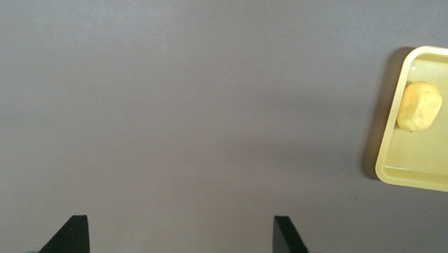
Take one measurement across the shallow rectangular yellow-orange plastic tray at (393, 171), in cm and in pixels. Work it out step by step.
Actual size ≈ 26.5 cm
Opposite edges: (416, 48), (416, 187)
Size in the image = 187 - 48 = 139 px
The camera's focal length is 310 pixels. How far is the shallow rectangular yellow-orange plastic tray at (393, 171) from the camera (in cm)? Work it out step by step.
Depth = focal length × actual size / size in the image = 310 × 26.5 / 139 = 59.1 cm
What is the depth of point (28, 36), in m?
0.587
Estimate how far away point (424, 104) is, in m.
0.552
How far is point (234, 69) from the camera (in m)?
0.589
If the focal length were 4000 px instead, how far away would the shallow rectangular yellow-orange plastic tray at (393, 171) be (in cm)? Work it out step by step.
Depth = focal length × actual size / size in the image = 4000 × 26.5 / 139 = 762.6 cm
